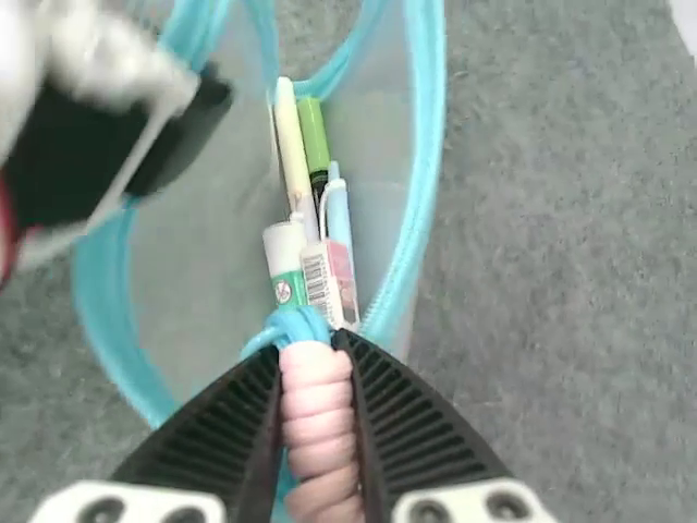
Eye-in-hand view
[request] Point (340, 491) or point (573, 110): which one is nearer the camera?
[reply] point (340, 491)
[request] Quick one: depth of point (636, 255)? Measure in millimeters. Just the number.
[reply] 339
[request] If I'm looking through this camera, how far away is point (569, 159)? Measure in millimeters. Just the number.
[reply] 330
[request] What's the distance from my viewpoint to point (675, 86)? Measure in millimeters. Just the number.
[reply] 368
[request] From where this photo was taken, how far away is point (537, 68)? Measure in millimeters. Just the number.
[reply] 330
[request] Calculate the distance from point (675, 86) to point (541, 180). Measure in millimeters. Just the number.
[reply] 149
[request] So how far away from us is point (541, 180) in this picture? Measure in millimeters. Just the number.
[reply] 321
